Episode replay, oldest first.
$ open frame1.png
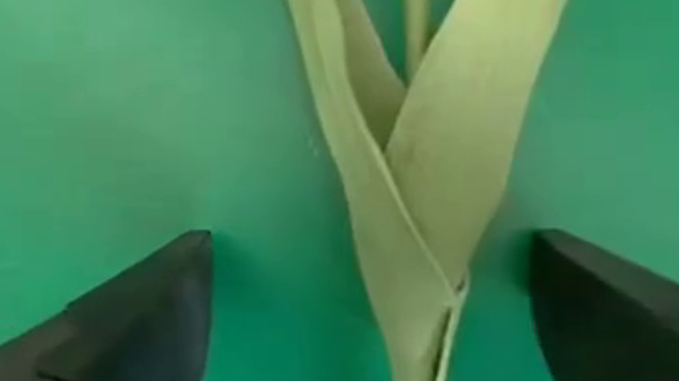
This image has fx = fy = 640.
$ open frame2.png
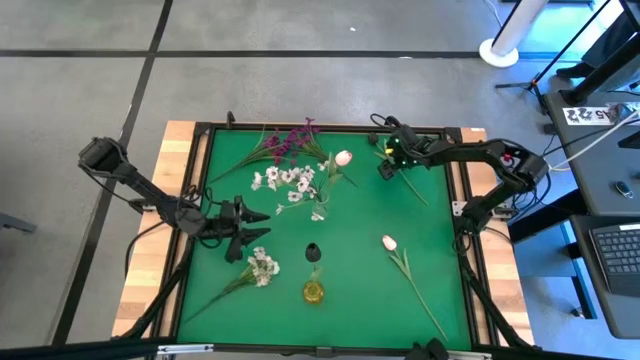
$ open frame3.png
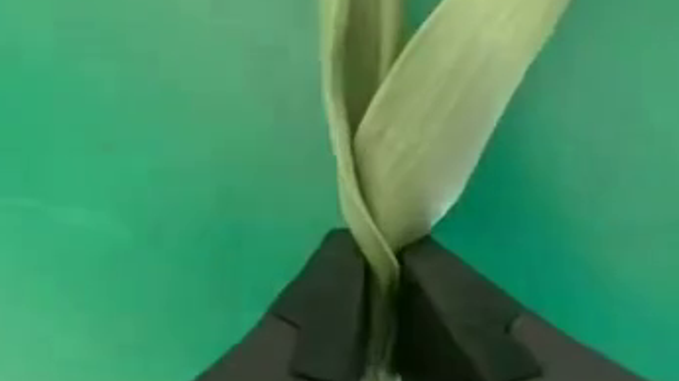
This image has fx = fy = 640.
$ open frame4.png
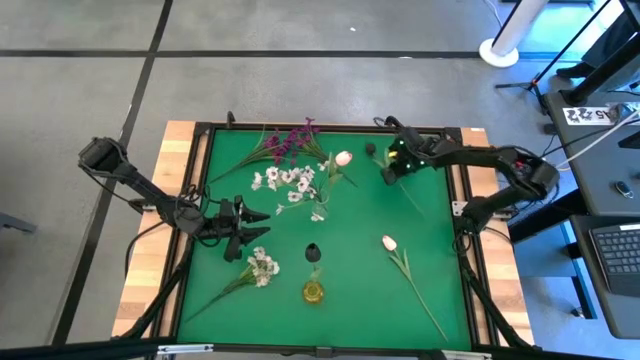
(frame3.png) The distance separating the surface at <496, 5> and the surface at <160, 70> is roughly 6.8 cm.
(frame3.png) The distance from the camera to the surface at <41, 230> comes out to 13.7 cm.
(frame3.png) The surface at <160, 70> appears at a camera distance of 13.0 cm.
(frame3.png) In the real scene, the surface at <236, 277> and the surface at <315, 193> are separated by 2.4 cm, point to point.
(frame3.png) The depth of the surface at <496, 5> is 10.9 cm.
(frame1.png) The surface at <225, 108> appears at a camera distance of 10.9 cm.
